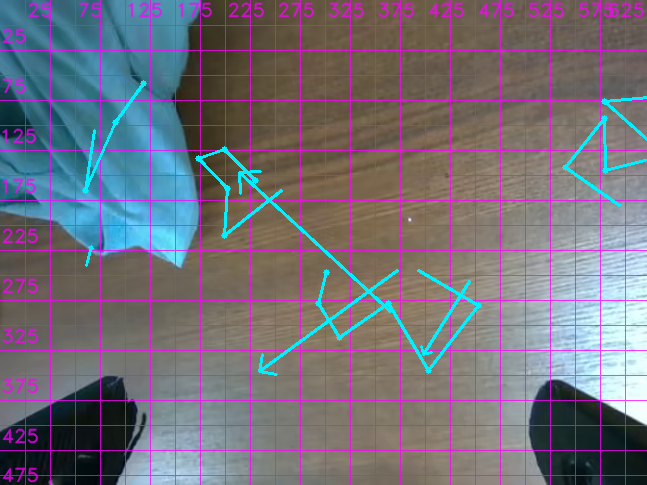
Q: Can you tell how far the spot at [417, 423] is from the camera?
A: roughly 265 mm
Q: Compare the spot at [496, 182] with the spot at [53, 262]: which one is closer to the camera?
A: the spot at [496, 182]
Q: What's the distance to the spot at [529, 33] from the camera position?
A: roughly 214 mm
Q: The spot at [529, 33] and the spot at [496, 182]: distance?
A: roughly 75 mm
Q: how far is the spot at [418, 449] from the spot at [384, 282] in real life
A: roughly 108 mm
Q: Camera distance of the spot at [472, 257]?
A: roughly 240 mm
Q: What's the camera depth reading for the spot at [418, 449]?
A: roughly 268 mm
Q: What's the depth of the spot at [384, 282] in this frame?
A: roughly 252 mm
